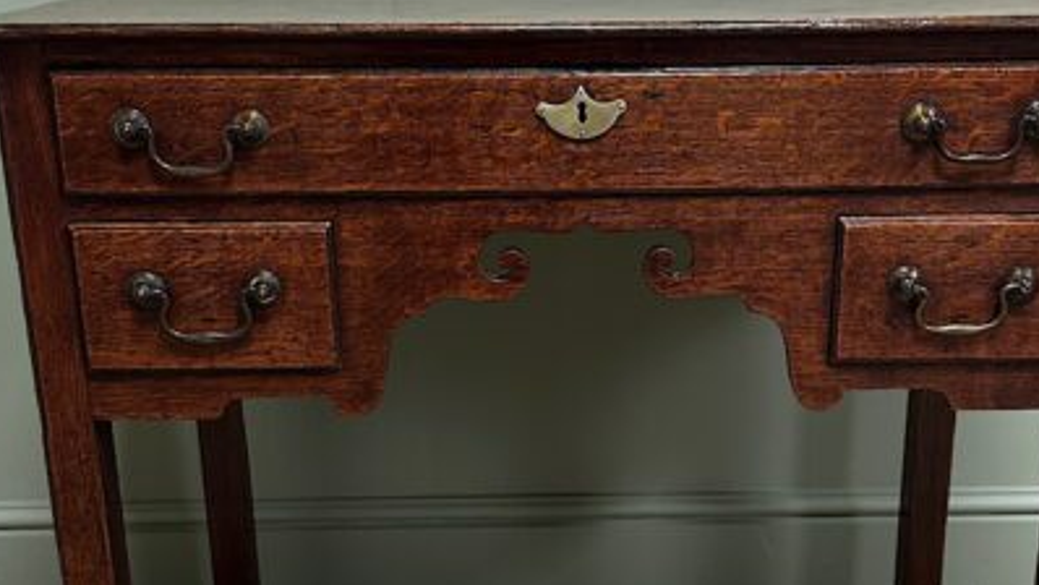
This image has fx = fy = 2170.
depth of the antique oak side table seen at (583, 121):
1.41 m
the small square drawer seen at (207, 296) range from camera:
1.45 m
